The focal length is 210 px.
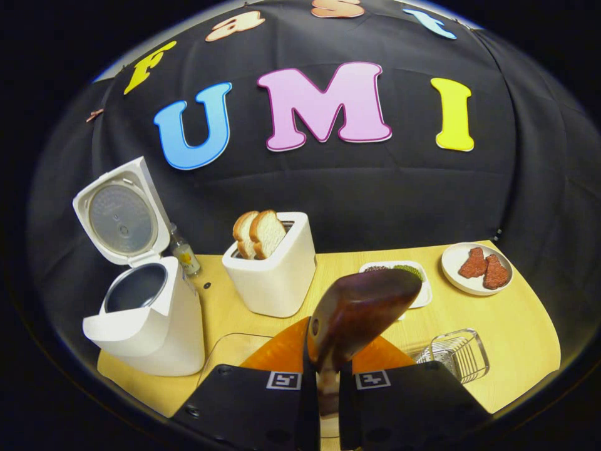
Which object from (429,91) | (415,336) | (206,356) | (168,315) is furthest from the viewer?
(429,91)

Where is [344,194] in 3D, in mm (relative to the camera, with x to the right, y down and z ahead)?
(132, -107, 594)

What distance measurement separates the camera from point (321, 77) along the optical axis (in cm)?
42.6

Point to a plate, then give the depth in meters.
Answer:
(456,279), 0.343 meters

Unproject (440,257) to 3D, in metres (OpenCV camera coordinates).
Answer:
(0.368, 0.097, 0.437)

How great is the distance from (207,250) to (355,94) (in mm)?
801

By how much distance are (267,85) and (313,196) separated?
1.378ft

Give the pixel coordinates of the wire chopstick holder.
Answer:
(456, 354)

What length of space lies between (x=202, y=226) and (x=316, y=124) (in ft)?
1.81

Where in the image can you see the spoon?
[355, 314]

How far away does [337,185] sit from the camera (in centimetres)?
58.2

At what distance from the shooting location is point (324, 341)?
0.07 m

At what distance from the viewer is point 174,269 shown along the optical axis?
35.2 cm

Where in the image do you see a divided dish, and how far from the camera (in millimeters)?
(426, 294), 335 millimeters

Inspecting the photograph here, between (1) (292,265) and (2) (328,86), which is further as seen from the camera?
(2) (328,86)

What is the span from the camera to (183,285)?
34.6cm

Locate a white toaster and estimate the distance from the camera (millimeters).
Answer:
(275,270), 324 millimeters

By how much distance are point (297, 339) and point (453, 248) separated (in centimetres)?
52.0

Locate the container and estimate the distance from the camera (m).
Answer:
(231,350), 0.310 m

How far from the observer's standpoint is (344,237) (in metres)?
0.66

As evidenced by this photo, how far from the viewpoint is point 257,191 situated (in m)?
0.61

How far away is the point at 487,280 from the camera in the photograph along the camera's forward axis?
11.23 inches

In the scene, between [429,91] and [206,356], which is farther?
[429,91]
